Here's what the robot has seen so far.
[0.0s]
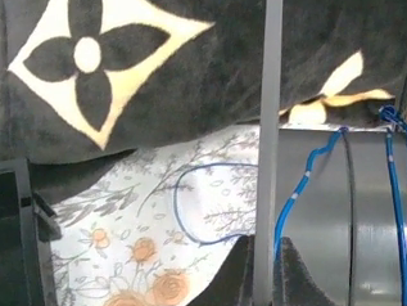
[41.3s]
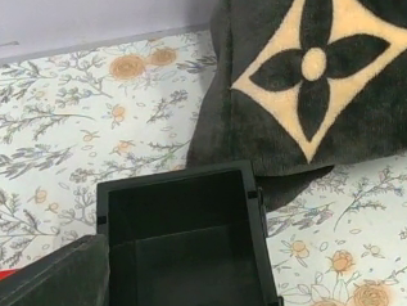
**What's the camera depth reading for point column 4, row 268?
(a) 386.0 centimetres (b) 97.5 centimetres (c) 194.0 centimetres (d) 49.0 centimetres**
d

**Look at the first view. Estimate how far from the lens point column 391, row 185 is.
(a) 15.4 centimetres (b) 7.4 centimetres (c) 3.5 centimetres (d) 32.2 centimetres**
a

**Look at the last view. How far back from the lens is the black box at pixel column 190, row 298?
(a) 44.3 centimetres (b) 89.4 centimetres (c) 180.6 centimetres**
a

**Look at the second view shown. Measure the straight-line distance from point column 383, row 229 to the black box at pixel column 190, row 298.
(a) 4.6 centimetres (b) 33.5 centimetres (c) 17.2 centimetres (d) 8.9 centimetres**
c

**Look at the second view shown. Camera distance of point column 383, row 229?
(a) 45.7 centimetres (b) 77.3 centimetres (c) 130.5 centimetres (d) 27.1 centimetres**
a

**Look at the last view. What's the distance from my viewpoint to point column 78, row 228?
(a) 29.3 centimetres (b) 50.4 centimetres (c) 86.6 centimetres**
b

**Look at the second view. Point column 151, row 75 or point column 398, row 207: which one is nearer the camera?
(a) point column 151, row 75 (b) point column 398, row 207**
b

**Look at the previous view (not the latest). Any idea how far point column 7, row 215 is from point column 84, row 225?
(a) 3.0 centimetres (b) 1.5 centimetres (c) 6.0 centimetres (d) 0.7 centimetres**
c

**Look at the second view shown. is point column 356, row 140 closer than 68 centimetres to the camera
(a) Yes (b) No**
a

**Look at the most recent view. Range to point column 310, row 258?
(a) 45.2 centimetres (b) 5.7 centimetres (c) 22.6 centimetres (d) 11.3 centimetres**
a

